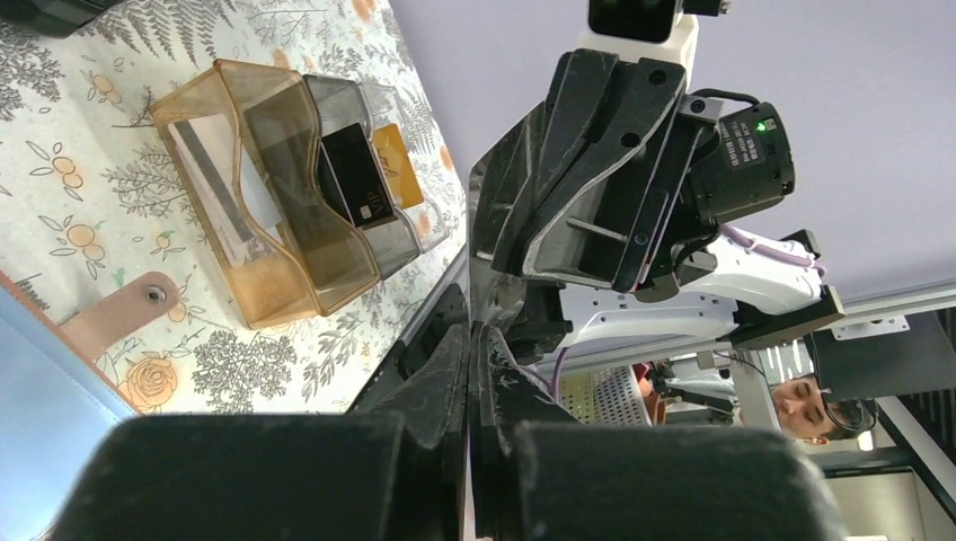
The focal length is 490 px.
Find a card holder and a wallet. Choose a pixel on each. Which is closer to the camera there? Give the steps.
Card holder: pixel (237, 118), depth ~ 27.4 cm
Wallet: pixel (64, 405), depth ~ 20.5 cm
Comparison: 20.5 < 27.4
Closer to the camera: wallet
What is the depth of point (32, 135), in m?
0.233
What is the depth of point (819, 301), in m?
0.462
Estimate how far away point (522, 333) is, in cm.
48.7
